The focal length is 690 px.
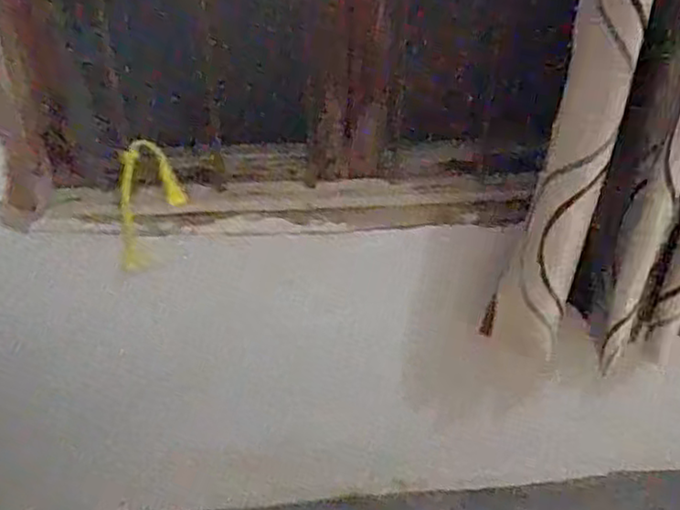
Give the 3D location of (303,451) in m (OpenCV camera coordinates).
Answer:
(-0.062, 0.335, 1.177)

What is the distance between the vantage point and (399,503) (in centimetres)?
131.8

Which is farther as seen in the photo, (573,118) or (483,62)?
(483,62)

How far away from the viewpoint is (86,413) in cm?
107.5

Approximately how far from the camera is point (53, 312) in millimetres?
963

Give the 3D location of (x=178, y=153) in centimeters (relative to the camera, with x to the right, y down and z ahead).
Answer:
(-21.3, -13.4, 90.9)

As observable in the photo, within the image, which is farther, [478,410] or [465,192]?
[478,410]

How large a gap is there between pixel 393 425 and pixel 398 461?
0.083 metres

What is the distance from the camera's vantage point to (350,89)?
92.4cm

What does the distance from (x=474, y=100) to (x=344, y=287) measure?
0.337 meters

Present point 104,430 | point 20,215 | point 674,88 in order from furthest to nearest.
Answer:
point 104,430 → point 20,215 → point 674,88

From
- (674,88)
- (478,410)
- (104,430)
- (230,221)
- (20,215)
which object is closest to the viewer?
(674,88)

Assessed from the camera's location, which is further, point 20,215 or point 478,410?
point 478,410

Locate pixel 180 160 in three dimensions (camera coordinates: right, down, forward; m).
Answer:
(-0.212, -0.126, 0.918)

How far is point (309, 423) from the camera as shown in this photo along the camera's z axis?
116.5cm

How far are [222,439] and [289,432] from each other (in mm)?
113

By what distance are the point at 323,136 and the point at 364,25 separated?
15.4 centimetres

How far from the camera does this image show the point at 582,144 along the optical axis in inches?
29.92

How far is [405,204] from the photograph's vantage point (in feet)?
3.282

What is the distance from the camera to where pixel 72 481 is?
1.106 m

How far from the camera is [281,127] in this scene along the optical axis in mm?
933

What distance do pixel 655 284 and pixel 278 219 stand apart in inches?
19.87

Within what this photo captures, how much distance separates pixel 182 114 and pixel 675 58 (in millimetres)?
584
